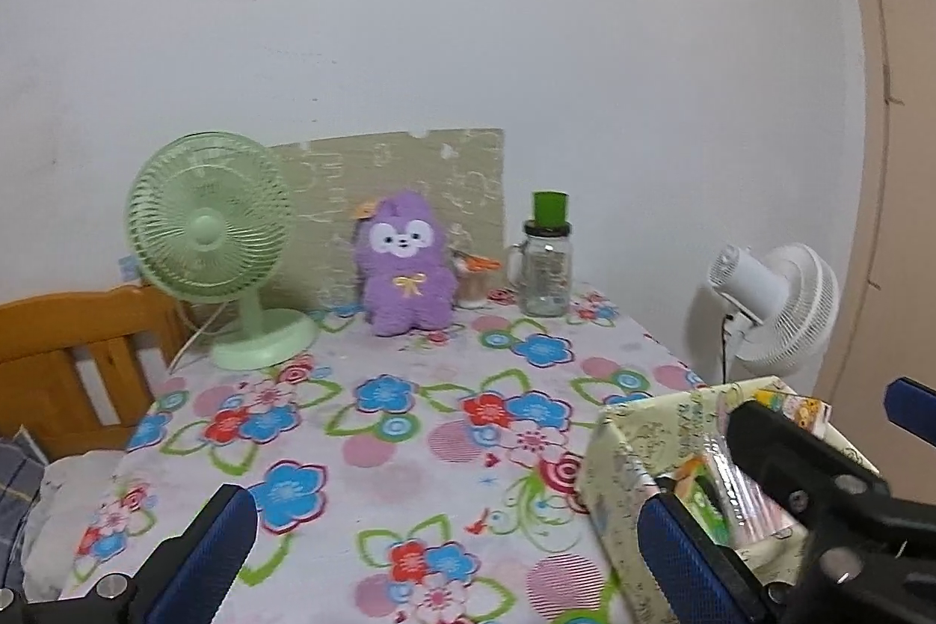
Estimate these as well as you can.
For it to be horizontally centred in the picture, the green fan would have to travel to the right.
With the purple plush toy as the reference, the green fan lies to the left in the picture.
